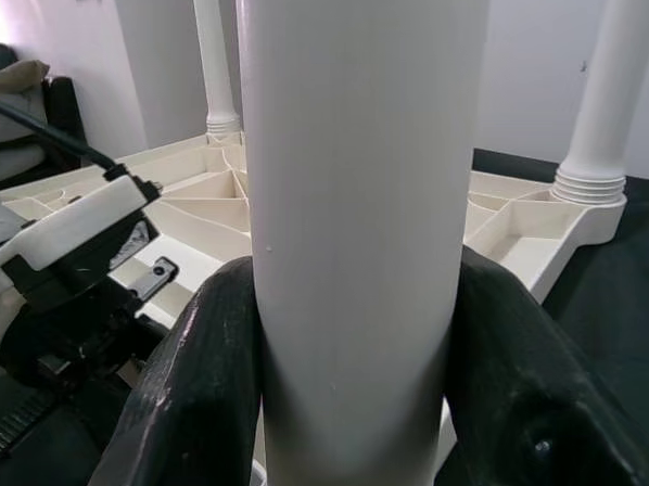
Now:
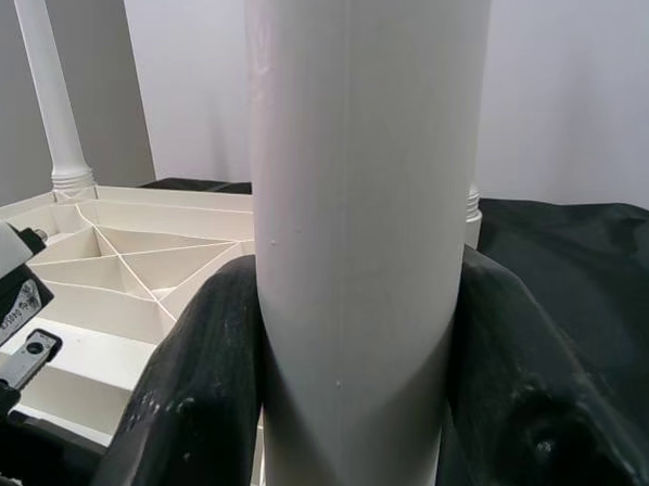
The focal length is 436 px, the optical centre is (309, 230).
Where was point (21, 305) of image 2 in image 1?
[134, 239]
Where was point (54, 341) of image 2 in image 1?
[173, 267]
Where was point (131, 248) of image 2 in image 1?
hidden
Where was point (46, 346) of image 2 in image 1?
[166, 270]
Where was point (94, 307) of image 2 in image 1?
[219, 242]
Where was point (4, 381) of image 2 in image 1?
[135, 291]
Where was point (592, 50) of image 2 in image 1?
out of view
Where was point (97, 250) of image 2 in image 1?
[233, 191]
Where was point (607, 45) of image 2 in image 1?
out of view
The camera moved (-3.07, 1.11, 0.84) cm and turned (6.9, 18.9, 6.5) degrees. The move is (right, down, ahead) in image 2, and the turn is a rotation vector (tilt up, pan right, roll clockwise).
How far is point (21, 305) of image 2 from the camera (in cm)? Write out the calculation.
Match in image 1: (134, 239)
Lens distortion: small
Corrected for the turn = (134, 239) rotated by (-6.9, -18.9, -6.5) degrees = (-65, 335)
Shift in x = -65 - 21 = -86 px
Pixels from centre = -65 - 309 = -374 px
Depth = (focal length * move right - pixels from centre * move ahead) / shift = (436 * (-3.07) - (-374) * 0.84) / (-86) = (-1338.52 - (-314.16)) / (-86) = -1024.36 / (-86) = 11.9 cm
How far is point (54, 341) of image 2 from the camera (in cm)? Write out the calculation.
Match in image 1: (173, 267)
Lens distortion: small
Corrected for the turn = (173, 267) rotated by (-6.9, -18.9, -6.5) degrees = (-6, 361)
Shift in x = -6 - 54 = -60 px
Pixels from centre = -6 - 309 = -315 px
Depth = (focal length * move right - pixels from centre * move ahead) / shift = (436 * (-3.07) - (-315) * 0.84) / (-60) = (-1338.52 - (-264.6)) / (-60) = -1073.92 / (-60) = 17.9 cm
